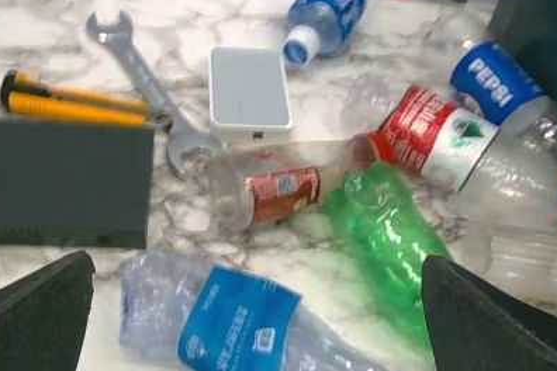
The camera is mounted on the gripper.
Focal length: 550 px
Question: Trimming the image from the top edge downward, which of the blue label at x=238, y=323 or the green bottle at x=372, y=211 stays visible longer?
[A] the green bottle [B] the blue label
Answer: [B]

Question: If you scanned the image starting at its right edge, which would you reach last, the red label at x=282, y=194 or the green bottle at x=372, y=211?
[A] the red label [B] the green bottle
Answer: [A]

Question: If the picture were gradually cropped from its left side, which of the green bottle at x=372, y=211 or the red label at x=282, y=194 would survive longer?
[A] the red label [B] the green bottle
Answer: [B]

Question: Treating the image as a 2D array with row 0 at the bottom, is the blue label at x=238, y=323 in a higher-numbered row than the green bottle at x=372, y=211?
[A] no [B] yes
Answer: [A]

